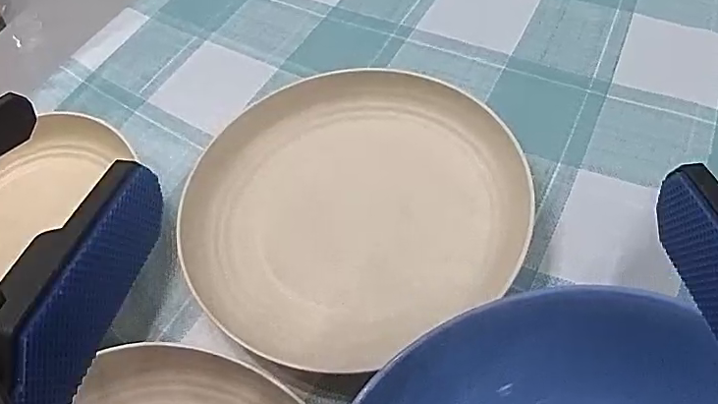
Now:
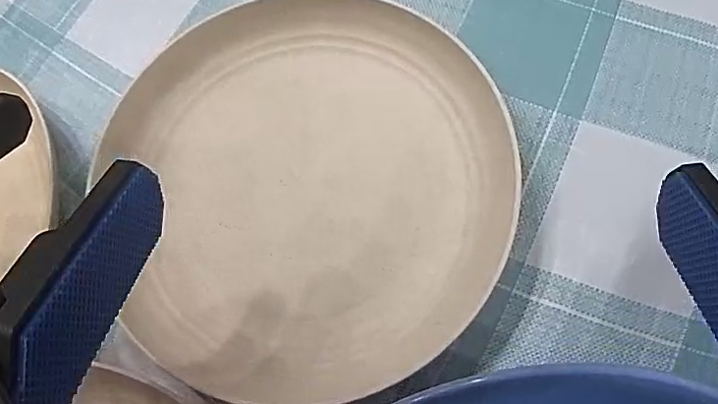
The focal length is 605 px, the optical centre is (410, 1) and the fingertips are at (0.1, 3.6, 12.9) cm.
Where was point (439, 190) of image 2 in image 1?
[468, 214]
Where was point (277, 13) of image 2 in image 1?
[338, 88]
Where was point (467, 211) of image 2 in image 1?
[490, 229]
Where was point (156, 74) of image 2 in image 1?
[235, 132]
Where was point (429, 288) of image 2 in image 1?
[459, 284]
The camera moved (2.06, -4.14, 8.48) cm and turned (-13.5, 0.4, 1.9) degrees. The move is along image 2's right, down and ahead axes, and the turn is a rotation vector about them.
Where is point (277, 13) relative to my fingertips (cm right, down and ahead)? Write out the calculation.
Same point in image 1: (338, 88)
Lens distortion: small
With the camera's turn undone = (338, 88) rotated by (13.5, -0.4, -1.9) degrees = (335, -53)
Shift in y = -53 - 13 = -66 px
Pixels from centre = -53 - 1 = -54 px
Depth = (focal length × move down - pixels from centre × move ahead) / shift = (605 × (-4.14) - (-54) × 8.48) / (-66) = (-2504.7 - (-457.92)) / (-66) = -2046.78 / (-66) = 31.0 cm
Right of the camera = (x - centre x) × depth / focal length = (277 - 410) × 31.0 / 605 = -6.8 cm
Down from the camera = (y - centre y) × depth / focal length = (13 - 1) × 31.0 / 605 = 0.6 cm
Offset = (right, down, depth) - fingertips = (-6.8, 0.6, 31.0) - (0.1, 3.6, 12.9) = (-6.9, -3.0, 18.1) cm
Is that point where the fingertips would close? no
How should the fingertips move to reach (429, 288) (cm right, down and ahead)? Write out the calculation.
Same point in image 1: (459, 284)
Lens distortion: significant, but it mostly cancels in the depth
With the camera's turn undone = (459, 284) rotated by (13.5, -0.4, -1.9) degrees = (458, 123)
Shift in y = 123 - 288 = -165 px
Pixels from centre = 123 - 1 = 122 px
Depth = (focal length × move down - pixels from centre × move ahead) / shift = (605 × (-4.14) - 122 × 8.48) / (-165) = (-2504.7 - 1034.56) / (-165) = -3539.26 / (-165) = 21.5 cm
Right of the camera ≈ 0.7 cm
Down from the camera ≈ 11.2 cm
Offset = (right, down, depth) - fingertips = (0.7, 11.2, 21.5) - (0.1, 3.6, 12.9) = (0.6, 7.6, 8.6) cm
Is that point where the fingertips would close? no
